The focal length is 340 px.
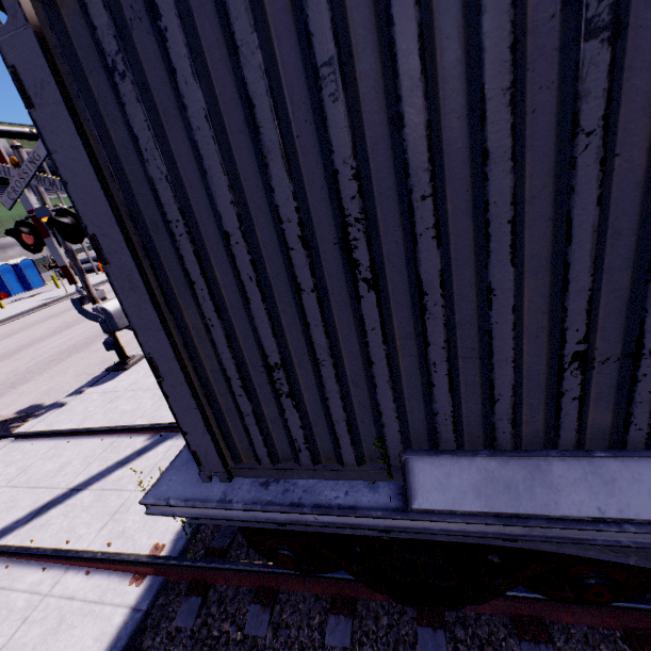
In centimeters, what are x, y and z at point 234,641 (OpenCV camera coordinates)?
(-74, 260, 278)

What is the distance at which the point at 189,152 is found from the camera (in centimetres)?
151

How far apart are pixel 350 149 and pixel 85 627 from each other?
176 inches

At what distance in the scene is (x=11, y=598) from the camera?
351 cm

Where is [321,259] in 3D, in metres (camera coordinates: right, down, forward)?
(-0.02, -0.30, 1.58)

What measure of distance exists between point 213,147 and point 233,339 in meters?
0.93

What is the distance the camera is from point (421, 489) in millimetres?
1813

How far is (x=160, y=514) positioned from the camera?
7.64 feet

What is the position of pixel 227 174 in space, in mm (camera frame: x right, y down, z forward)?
(-424, -655, 1486)

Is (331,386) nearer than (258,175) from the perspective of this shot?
No

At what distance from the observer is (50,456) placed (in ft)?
18.9

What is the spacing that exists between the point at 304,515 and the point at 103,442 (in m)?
5.29

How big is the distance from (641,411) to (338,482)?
1573mm

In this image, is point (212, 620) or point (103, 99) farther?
point (212, 620)

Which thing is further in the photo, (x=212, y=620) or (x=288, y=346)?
(x=212, y=620)

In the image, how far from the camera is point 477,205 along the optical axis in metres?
1.33

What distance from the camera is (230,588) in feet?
10.4

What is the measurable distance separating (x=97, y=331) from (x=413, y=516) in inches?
601

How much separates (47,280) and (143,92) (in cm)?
4446

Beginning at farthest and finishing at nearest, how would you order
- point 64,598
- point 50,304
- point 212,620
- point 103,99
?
1. point 50,304
2. point 64,598
3. point 212,620
4. point 103,99

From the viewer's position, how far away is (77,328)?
588 inches

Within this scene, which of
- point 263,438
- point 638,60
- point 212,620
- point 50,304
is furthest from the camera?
point 50,304

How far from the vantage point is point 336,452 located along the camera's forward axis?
80.7 inches
